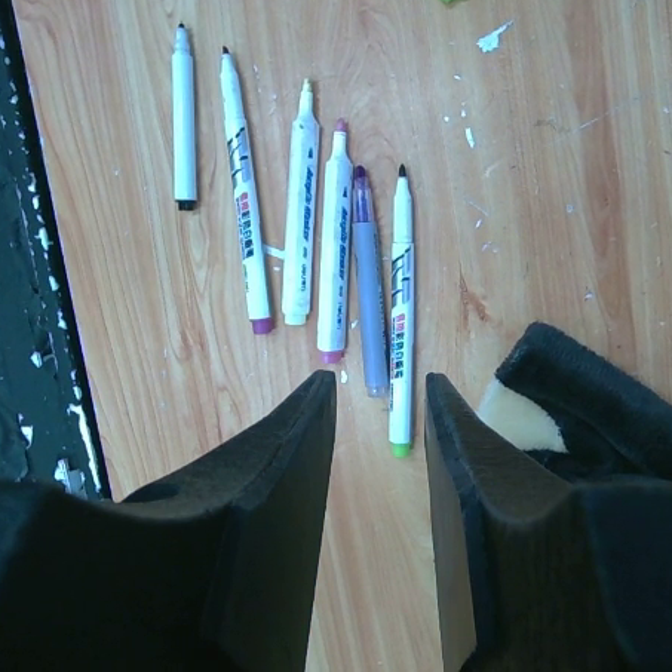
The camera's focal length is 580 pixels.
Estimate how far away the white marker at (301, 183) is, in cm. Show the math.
Actual size ≈ 11.0 cm
Endpoints: (294, 324), (307, 81)
Size in pixels = √((307 − 294)² + (324 − 81)²) = 243 px
Depth = focal length × actual size ÷ size in pixels = 580 × 11.0 ÷ 243 = 26.3 cm
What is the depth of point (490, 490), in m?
0.075
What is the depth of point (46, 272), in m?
0.296
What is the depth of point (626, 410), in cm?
24.1
